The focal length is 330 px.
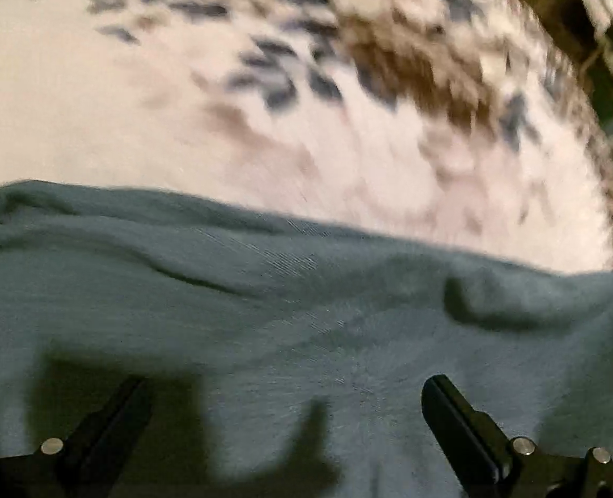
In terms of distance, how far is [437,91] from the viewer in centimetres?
21.8

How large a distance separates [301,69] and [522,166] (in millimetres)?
195

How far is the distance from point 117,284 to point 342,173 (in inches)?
5.38

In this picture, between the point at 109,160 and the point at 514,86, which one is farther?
the point at 514,86

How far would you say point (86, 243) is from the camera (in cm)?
13.8

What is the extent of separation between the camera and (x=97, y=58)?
177 millimetres

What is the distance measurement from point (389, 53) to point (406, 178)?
11.0 cm

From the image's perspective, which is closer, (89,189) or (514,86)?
(89,189)

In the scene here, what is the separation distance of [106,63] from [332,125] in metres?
0.171

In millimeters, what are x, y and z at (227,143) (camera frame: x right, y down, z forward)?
(-45, -62, 179)

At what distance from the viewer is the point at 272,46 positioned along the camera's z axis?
201 millimetres

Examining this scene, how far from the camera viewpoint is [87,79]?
0.565 ft

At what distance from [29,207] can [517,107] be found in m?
0.386

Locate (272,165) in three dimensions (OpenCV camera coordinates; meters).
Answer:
(-0.019, -0.047, 0.181)

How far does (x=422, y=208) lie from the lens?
197 mm

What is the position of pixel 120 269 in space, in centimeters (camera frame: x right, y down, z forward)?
(-9.1, 0.8, 14.2)

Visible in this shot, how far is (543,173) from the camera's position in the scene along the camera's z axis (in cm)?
23.6

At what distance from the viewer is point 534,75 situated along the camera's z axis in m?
0.273

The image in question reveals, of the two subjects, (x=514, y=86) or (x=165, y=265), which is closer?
(x=165, y=265)

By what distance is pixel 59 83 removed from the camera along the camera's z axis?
167 mm

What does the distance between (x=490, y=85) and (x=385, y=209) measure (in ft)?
0.609
